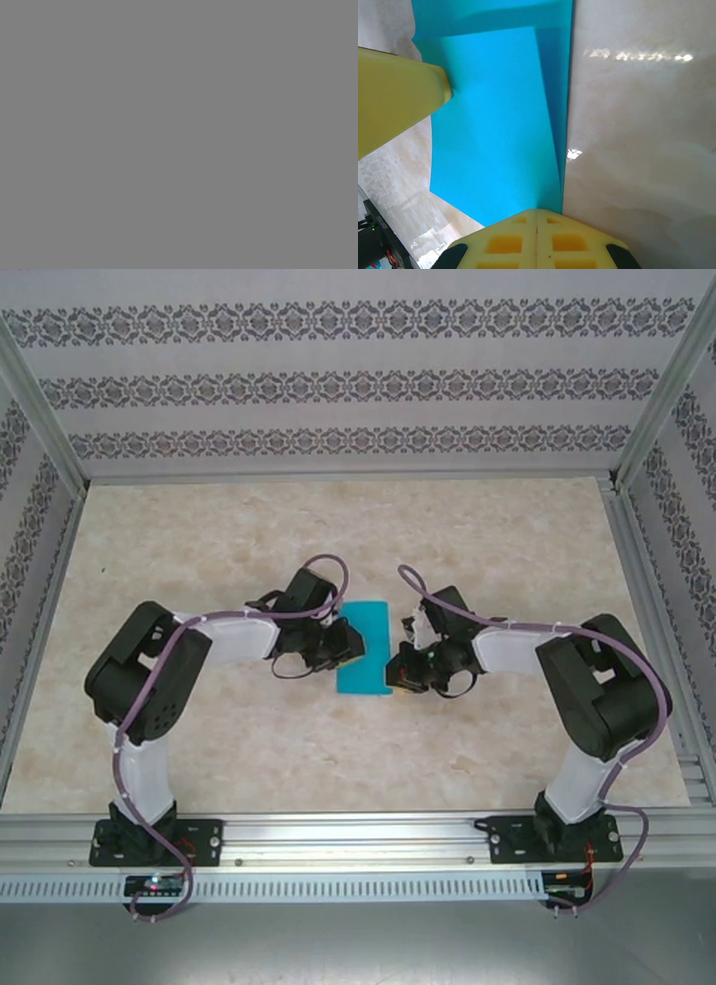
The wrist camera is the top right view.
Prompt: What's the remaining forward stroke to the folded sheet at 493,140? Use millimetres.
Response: 16 millimetres

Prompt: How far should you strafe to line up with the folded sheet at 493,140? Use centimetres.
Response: Left by 2.0 centimetres

